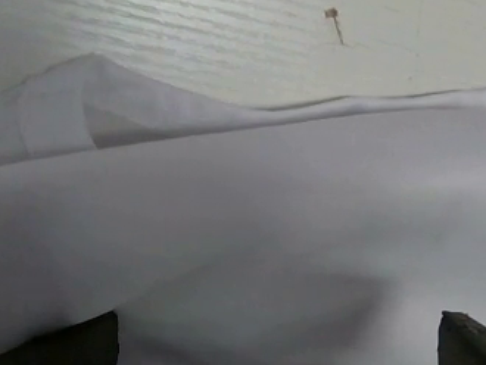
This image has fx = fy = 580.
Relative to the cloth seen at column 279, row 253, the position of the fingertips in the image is lower.
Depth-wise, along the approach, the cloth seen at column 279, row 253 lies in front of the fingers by 0.8 in.
